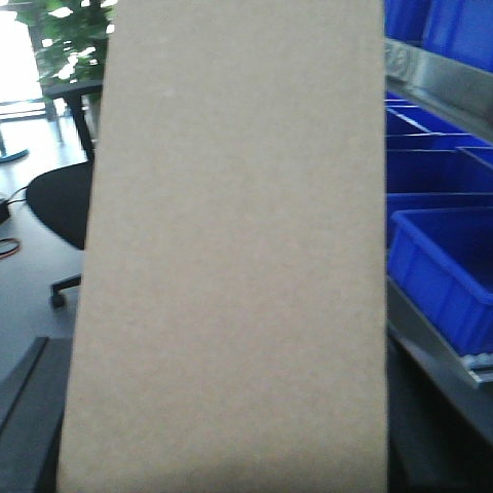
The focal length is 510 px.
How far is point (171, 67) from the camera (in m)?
0.09
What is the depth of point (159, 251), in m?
0.08
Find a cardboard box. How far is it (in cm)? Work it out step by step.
Location: (235, 205)
Edges: (86, 246), (385, 246)
Apparent size = 385 - 86 = 299 px
Physical size ≈ 4.6 cm
Distance = focal length * physical size / apparent size = 510 * 4.6 / 299 = 7.8 cm
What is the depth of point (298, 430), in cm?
7.5
